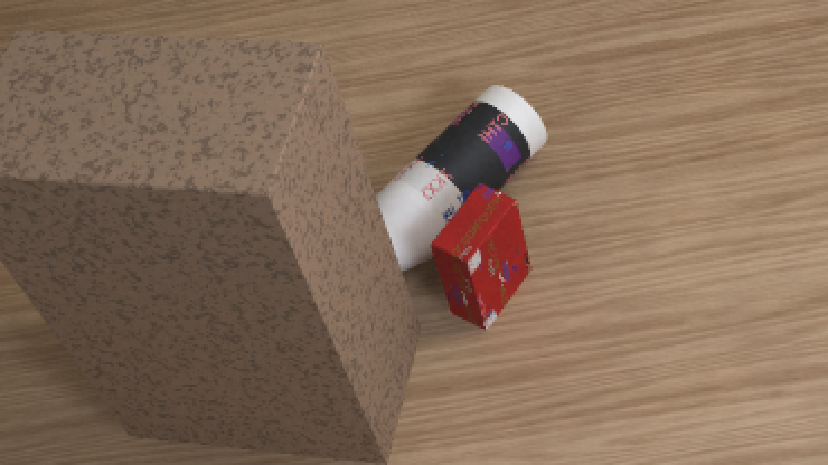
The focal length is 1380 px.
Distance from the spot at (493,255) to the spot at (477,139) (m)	0.082 meters
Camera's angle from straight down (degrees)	37 deg
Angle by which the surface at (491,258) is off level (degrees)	90 deg
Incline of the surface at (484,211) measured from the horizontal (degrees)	0 deg
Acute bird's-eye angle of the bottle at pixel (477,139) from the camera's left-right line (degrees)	47 deg
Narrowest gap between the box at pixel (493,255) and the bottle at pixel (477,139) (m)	0.018 meters
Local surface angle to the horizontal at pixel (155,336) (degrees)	90 deg
